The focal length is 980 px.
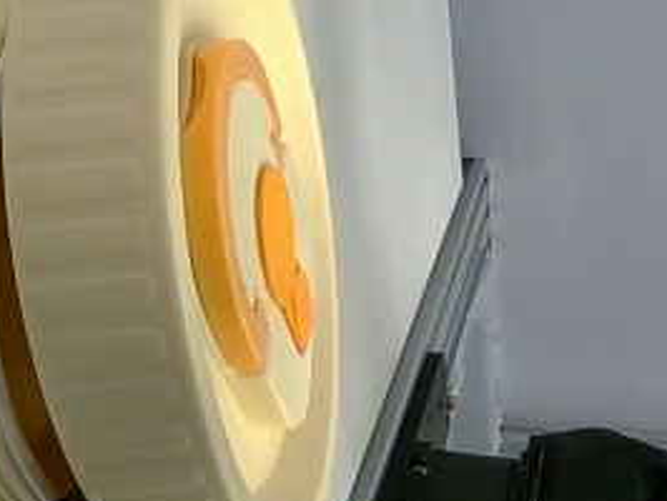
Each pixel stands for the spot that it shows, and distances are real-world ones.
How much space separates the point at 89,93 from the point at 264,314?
51 millimetres

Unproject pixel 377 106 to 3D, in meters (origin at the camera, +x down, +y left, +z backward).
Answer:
(-0.069, -0.022, -0.492)

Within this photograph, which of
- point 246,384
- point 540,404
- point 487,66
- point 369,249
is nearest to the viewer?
point 246,384

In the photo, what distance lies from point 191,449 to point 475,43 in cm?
62.6

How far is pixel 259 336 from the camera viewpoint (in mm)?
156

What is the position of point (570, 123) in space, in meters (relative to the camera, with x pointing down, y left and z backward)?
(-0.093, -0.176, -0.732)

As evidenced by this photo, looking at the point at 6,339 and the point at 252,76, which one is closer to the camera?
the point at 6,339

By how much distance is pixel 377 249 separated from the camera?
503 mm

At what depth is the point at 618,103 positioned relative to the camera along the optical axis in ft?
2.337

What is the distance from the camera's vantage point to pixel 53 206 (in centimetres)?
12.2

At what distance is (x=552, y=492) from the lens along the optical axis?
0.504 meters

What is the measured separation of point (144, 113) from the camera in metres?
0.122

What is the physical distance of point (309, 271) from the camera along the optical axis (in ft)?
0.691

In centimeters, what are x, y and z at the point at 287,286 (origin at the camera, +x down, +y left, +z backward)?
(0.7, 0.8, -17.5)

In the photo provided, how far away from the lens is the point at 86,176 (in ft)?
0.399

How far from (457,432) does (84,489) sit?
599 mm

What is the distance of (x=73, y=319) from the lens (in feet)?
0.402

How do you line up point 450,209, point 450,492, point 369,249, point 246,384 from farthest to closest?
point 450,209 → point 450,492 → point 369,249 → point 246,384

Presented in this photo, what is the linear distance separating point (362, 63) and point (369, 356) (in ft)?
0.473

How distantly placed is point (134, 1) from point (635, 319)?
0.745 meters

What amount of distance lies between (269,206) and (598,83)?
588mm

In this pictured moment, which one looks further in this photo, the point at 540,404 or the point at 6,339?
the point at 540,404

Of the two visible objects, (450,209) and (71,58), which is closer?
(71,58)
